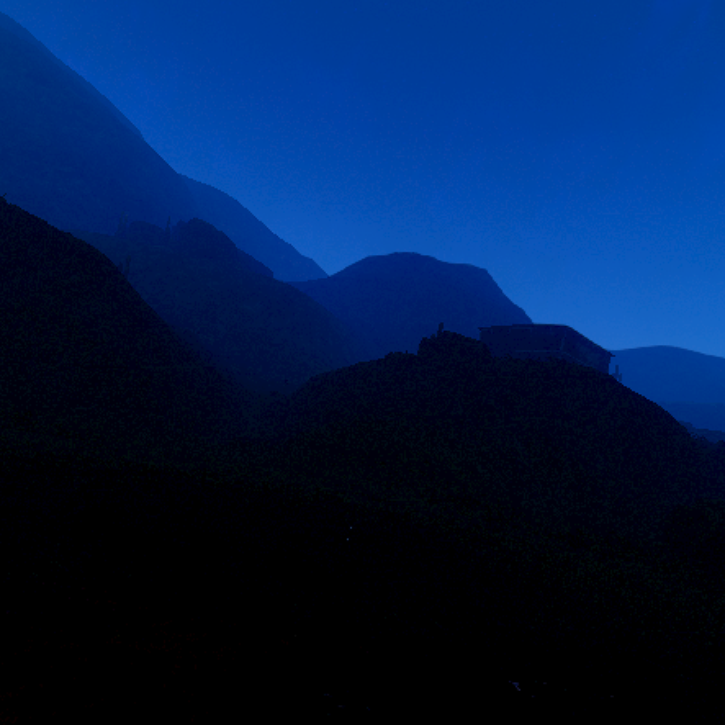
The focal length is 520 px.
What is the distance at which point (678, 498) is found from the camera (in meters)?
24.9

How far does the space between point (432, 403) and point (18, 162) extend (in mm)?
81096

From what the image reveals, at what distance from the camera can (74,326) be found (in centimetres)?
2384

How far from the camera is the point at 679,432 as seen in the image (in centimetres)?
2811

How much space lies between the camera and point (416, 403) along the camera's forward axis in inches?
1106

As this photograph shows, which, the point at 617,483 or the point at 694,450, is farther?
the point at 694,450

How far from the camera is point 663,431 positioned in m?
27.7

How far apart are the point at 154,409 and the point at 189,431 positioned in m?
2.05

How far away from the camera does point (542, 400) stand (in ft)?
92.5

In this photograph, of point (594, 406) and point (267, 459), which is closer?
point (267, 459)

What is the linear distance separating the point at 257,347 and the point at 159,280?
1391cm

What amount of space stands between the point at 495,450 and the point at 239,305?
43.0 meters

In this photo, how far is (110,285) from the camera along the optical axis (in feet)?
89.7

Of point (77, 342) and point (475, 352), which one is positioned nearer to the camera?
point (77, 342)

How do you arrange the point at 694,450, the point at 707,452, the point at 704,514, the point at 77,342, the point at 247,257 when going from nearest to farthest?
the point at 704,514
the point at 77,342
the point at 694,450
the point at 707,452
the point at 247,257

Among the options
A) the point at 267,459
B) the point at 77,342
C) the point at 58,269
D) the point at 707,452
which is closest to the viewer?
the point at 267,459

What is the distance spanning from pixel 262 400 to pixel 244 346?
1845 centimetres

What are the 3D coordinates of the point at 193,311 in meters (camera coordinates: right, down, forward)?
(-18.66, -5.52, 56.98)

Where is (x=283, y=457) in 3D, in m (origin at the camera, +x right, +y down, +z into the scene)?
(-3.24, 3.89, 20.91)

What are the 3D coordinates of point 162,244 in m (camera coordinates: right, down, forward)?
(-25.98, -15.16, 67.43)

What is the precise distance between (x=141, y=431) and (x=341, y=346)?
46.0m

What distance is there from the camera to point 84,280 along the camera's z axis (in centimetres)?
2583

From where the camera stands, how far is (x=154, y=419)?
78.9ft
